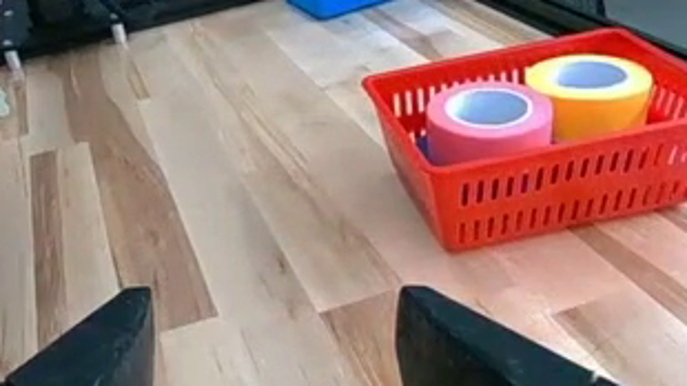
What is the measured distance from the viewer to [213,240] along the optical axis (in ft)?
1.291

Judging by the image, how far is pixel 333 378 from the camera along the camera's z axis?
30.5cm

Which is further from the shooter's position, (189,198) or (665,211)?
(189,198)

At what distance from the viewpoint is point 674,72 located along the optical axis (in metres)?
0.408

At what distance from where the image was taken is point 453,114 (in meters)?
0.380

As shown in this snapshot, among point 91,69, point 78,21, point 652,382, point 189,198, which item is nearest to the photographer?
point 652,382

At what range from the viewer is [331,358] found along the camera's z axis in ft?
1.031

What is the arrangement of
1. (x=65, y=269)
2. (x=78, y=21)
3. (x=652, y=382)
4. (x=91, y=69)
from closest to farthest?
(x=652, y=382) < (x=65, y=269) < (x=91, y=69) < (x=78, y=21)

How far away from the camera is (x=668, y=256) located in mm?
361

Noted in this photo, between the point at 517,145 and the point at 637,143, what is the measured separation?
0.167 feet

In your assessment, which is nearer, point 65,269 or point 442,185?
point 442,185

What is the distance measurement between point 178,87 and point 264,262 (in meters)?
0.255

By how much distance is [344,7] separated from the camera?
0.678m

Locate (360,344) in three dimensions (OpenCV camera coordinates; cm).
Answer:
(0.5, 6.6, 32.0)

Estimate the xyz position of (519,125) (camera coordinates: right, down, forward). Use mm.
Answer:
(80, -32, 362)

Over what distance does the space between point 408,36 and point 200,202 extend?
273 millimetres

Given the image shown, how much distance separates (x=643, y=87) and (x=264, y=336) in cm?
22.2

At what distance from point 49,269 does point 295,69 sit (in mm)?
276

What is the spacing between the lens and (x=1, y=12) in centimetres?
70.0

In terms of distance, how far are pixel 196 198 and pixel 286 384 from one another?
16.3cm

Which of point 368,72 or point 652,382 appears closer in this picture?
point 652,382

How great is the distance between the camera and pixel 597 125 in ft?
1.261

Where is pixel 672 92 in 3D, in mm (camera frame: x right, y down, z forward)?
(167, -53, 410)
